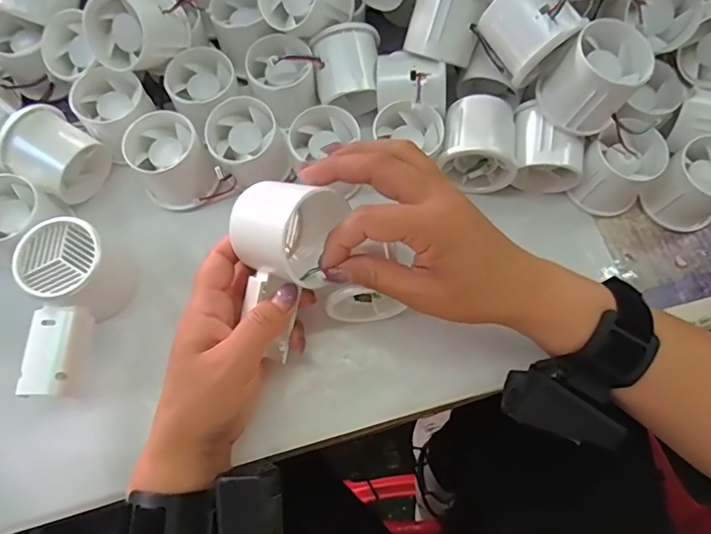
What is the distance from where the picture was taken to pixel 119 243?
0.379 meters

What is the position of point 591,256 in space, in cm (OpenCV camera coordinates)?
(17.9, -0.8, 38.8)

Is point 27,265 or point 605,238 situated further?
point 605,238

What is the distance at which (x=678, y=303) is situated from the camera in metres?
0.373

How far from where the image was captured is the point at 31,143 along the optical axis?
1.188 ft

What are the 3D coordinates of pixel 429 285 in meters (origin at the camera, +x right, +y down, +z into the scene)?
(0.040, 0.010, 0.281)

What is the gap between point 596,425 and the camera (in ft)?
0.979

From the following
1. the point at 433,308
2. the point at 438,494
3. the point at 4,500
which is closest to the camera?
the point at 433,308

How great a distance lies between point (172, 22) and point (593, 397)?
14.91 inches

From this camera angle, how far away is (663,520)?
47.4cm

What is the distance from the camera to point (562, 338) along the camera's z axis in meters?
0.287

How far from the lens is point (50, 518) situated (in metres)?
0.317

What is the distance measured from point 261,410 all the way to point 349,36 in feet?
0.922

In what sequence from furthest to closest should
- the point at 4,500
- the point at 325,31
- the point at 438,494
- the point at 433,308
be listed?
the point at 438,494 > the point at 325,31 > the point at 4,500 > the point at 433,308

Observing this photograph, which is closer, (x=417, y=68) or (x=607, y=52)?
(x=607, y=52)

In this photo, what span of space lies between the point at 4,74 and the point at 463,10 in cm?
35.9

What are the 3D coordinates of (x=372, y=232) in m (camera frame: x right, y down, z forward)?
(0.009, -0.019, 0.277)

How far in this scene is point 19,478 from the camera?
32.3cm

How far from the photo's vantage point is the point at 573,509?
48.3cm

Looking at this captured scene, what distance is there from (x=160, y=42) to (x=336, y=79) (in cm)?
12.8

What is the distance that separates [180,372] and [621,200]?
13.55 inches

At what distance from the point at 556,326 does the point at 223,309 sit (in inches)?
7.60

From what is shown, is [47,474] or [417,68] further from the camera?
[417,68]
